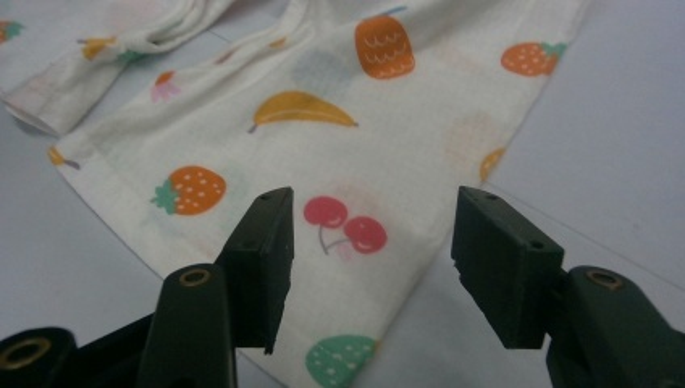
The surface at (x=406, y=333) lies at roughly 12 cm from the camera.
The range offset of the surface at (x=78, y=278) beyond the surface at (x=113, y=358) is 8 cm.
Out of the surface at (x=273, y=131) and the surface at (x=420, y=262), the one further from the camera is the surface at (x=273, y=131).
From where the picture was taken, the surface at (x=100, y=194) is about 15 cm away.
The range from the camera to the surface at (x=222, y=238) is 14 cm.
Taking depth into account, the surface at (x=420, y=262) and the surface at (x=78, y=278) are 13 cm apart.
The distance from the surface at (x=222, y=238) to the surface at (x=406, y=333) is 8 cm.
